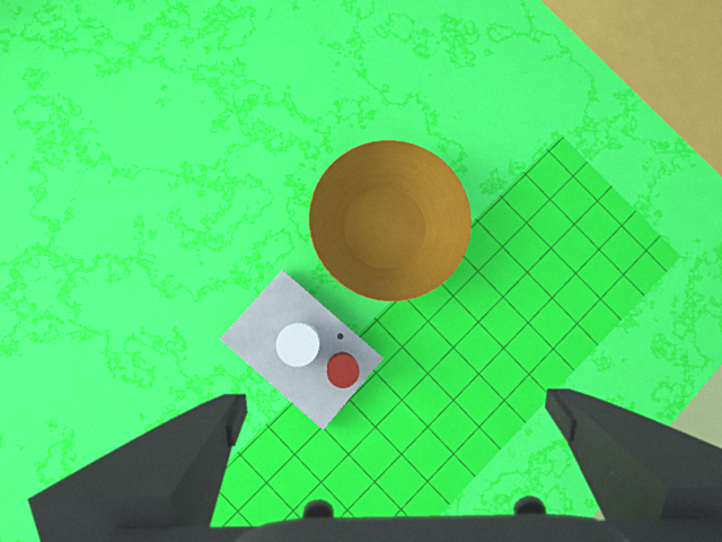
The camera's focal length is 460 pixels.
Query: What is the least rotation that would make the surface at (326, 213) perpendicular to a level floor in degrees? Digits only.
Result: 40
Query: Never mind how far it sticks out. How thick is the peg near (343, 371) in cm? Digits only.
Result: 3.2
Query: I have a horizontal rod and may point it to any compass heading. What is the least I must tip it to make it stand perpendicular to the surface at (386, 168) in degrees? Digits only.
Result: 42
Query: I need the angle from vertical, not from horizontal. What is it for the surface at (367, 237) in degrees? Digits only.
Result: 90
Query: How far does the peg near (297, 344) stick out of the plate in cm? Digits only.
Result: 4.5
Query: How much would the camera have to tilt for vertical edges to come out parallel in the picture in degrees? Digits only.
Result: 84
